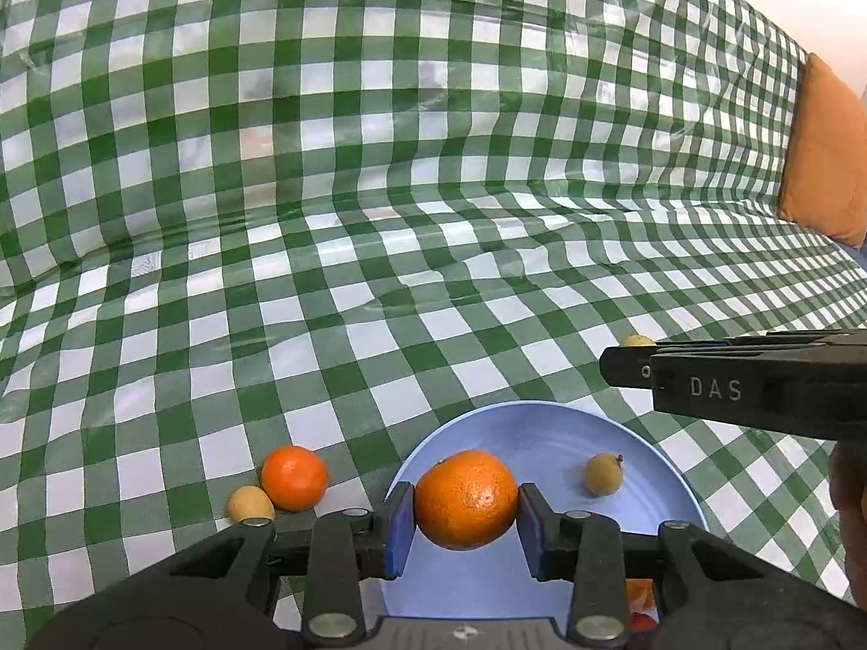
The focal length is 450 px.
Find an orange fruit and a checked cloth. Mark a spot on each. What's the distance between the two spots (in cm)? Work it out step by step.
Orange fruit: at (465, 500), depth ≈ 13.0 cm
Checked cloth: at (336, 216), depth ≈ 42.8 cm
Gap in the image plane ≈ 24.5 cm
Depth gap = 42.8 − 13.0 = 29.8 cm
Distance = √(gap in the image plane² + depth gap²) = √(24.5² + 29.8²) = 38.6 cm
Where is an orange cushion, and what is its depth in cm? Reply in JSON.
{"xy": [831, 176], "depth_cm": 73.8}
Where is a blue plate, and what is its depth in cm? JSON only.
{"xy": [546, 443], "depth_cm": 29.3}
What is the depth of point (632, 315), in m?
0.41
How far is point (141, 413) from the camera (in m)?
0.25
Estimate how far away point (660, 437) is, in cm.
33.1
